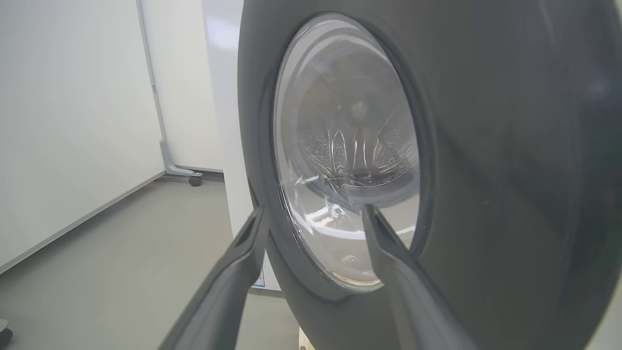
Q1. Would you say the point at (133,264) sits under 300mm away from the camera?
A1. Nope.

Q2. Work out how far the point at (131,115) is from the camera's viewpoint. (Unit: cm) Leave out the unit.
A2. 92.9

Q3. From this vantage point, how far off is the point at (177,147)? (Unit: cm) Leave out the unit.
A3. 112.8

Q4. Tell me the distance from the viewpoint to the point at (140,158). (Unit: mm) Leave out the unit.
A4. 1001

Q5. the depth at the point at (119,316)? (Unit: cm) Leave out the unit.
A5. 56.8

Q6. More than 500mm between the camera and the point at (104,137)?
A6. Yep.

